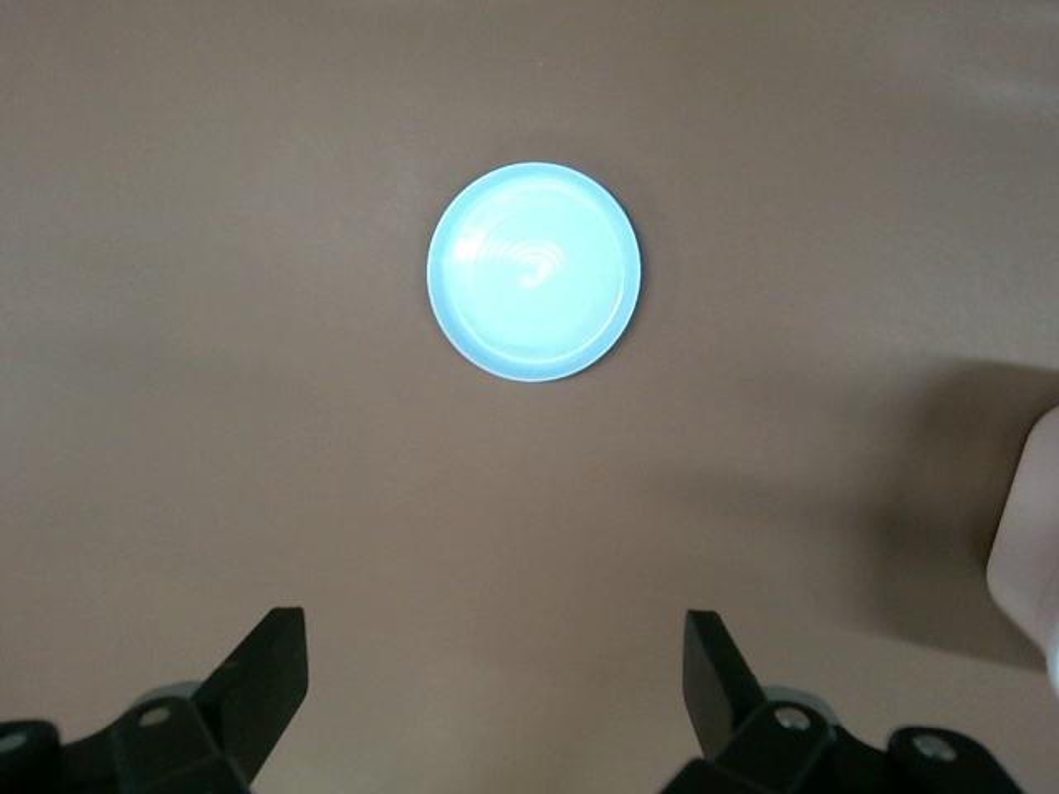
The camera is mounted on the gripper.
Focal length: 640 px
The blue plate less wide than 100 mm?
A. Yes
B. No
Answer:
B. No
What depth does the camera see the blue plate at?
A. 289 mm
B. 562 mm
Answer:
B. 562 mm
